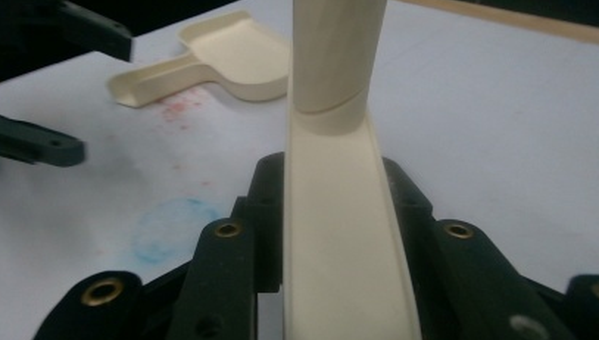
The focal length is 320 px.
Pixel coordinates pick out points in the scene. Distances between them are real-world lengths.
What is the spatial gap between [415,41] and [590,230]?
9.36 inches

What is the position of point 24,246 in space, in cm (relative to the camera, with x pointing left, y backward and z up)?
(16.0, -18.3, -4.4)

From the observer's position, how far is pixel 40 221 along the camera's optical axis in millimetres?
195

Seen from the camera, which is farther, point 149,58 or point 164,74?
point 149,58

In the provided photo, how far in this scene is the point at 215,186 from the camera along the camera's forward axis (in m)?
0.21

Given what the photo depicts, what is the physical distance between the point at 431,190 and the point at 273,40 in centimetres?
24.7

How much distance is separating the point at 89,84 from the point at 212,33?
0.14 m

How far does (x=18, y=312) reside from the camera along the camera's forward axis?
0.512 feet

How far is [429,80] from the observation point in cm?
28.0

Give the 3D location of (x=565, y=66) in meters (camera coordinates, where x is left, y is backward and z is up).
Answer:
(-0.235, -0.282, 0.091)

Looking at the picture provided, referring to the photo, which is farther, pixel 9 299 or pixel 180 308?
pixel 9 299

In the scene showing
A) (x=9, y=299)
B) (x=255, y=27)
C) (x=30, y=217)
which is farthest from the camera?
(x=255, y=27)

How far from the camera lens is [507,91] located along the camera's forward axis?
0.26 meters

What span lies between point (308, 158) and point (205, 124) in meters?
0.18

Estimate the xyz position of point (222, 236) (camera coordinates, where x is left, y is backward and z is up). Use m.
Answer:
(0.017, -0.070, -0.015)

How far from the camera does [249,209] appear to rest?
0.08 meters

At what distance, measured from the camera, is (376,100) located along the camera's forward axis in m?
0.26

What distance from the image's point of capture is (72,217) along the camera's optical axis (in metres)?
0.20

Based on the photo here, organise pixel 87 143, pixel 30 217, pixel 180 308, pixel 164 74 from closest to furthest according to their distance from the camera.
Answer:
pixel 180 308
pixel 30 217
pixel 87 143
pixel 164 74

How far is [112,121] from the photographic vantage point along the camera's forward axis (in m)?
0.27

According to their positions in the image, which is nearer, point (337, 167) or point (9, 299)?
point (337, 167)

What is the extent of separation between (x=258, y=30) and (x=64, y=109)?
0.21m

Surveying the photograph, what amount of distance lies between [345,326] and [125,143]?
0.24 m
